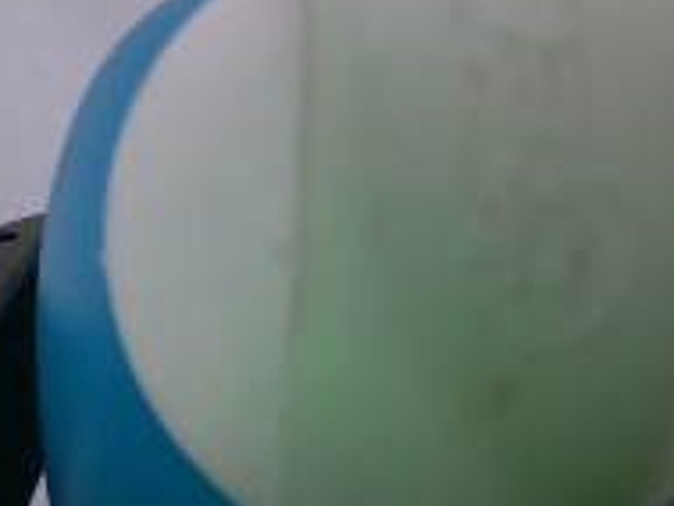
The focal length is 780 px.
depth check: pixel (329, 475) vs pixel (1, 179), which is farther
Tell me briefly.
Pixel (1, 179).
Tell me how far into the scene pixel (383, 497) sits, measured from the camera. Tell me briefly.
Around 0.064 m.
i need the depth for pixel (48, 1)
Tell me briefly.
Roughly 0.236 m.
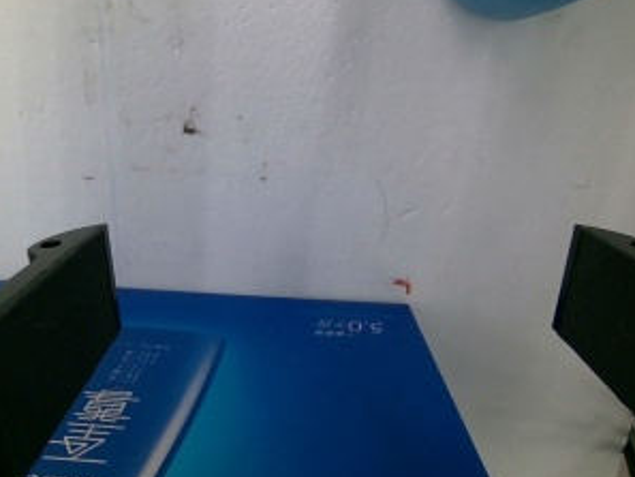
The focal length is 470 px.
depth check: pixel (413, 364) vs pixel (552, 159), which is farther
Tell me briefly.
Pixel (552, 159).
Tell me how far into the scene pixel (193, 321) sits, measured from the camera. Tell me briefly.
Around 0.214 m.
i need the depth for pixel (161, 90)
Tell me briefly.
Roughly 0.215 m.
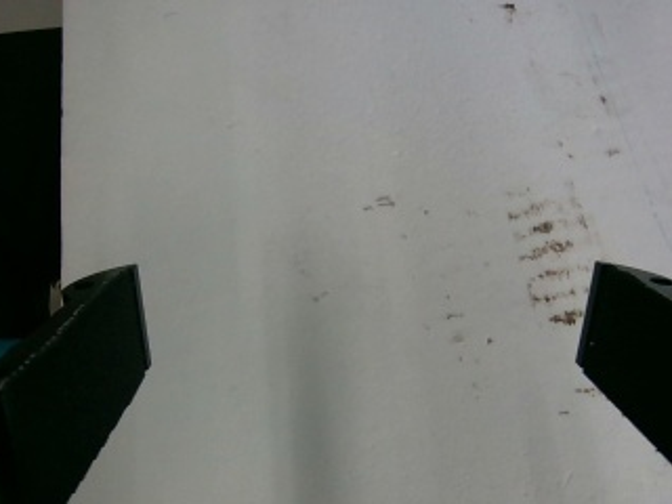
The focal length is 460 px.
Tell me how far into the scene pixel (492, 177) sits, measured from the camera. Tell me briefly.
Around 0.241 m.
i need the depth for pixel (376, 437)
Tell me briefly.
Roughly 0.203 m.
